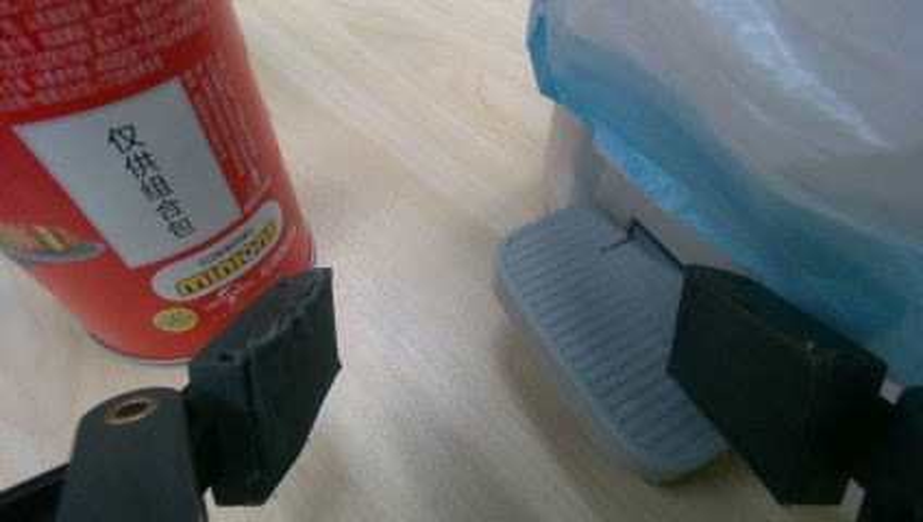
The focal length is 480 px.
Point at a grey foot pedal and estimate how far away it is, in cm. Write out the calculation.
Location: (588, 279)
Edge pixels: (544, 218), (707, 460)
Span in the image = √((707 - 544)² + (460 - 218)²) = 292 px
Real span ≈ 6.1 cm
Distance = focal length · real span / span in the image = 480 · 6.1 / 292 = 10.0 cm
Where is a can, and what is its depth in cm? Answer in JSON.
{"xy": [155, 227], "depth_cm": 9.8}
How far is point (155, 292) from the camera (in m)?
0.109
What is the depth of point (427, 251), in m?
0.160
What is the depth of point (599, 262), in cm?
10.9
